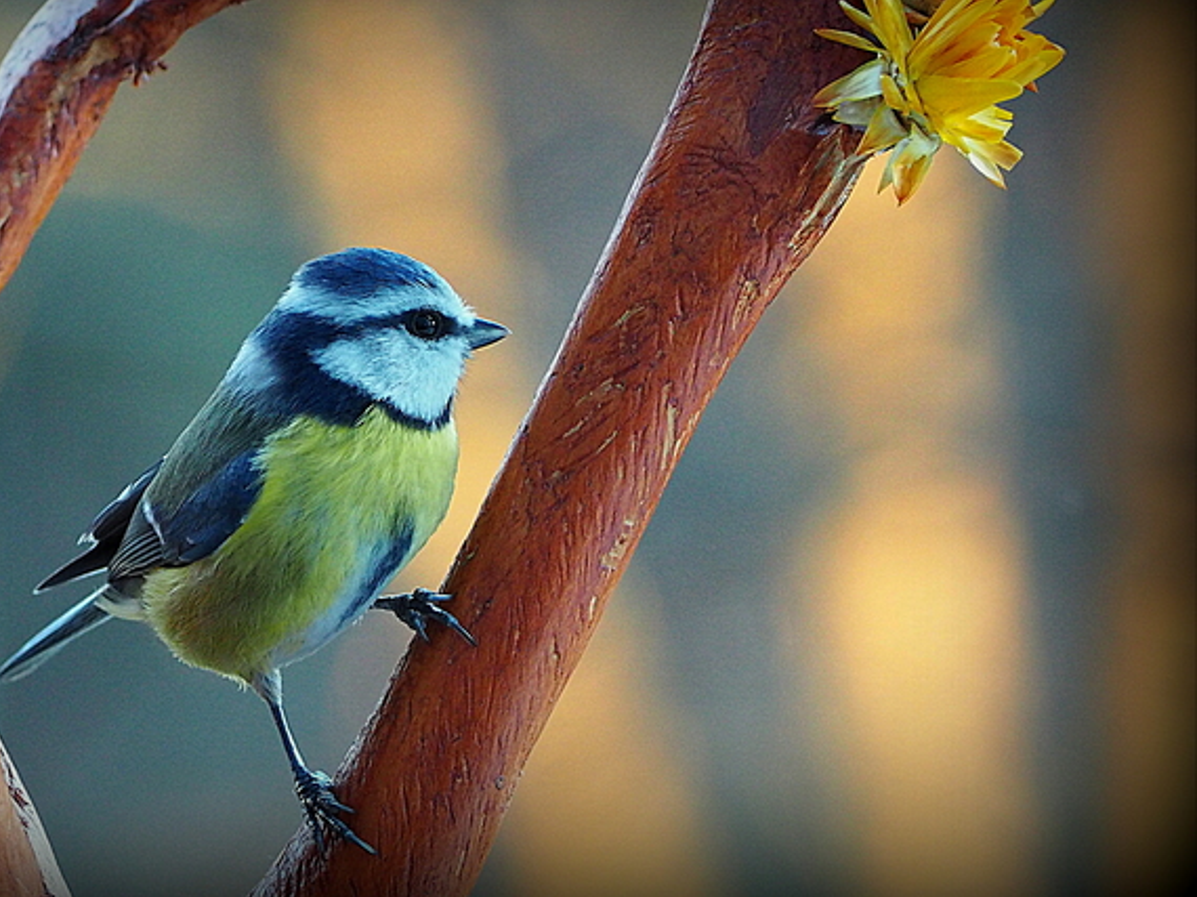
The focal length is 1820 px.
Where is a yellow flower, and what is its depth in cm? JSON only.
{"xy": [937, 45], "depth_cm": 25.4}
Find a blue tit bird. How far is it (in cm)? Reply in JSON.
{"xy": [292, 488], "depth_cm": 27.8}
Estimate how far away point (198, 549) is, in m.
0.286
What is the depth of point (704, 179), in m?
0.268
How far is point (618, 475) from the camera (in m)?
0.268
